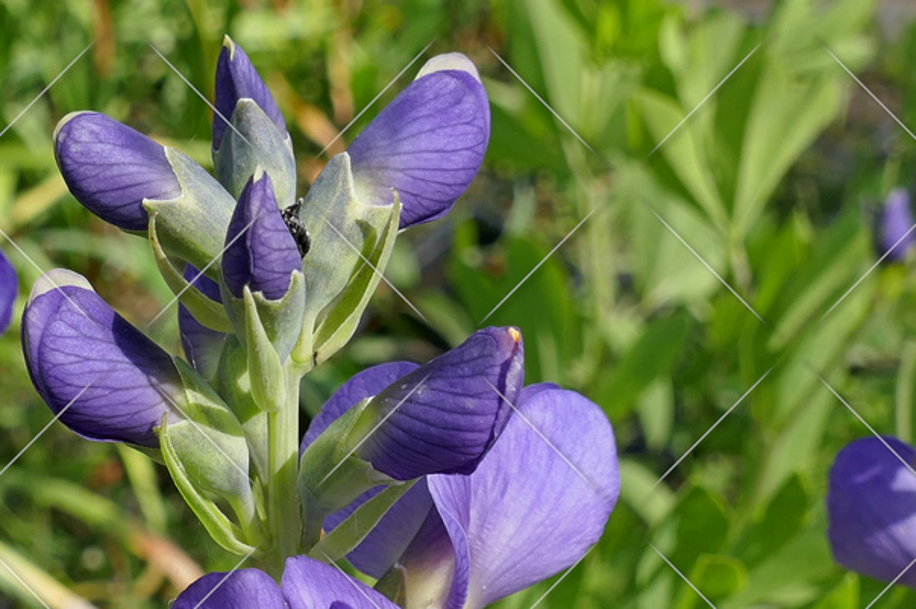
**Question:** For a two-finger grasp, how wide is the purple flower seen at x=498, y=505?
**Answer:** 2.2 centimetres

**Question:** I'm curious how long the green sepal seen at x=357, y=288 is.
**Answer:** 1.4 centimetres.

**Question:** Estimate the camera's range to the purple flower seen at x=498, y=505.
**Answer:** It's 14.6 centimetres away.

**Question:** What distance is the green sepal seen at x=357, y=288 from the camera at?
**Answer:** I'd say 13.6 centimetres.

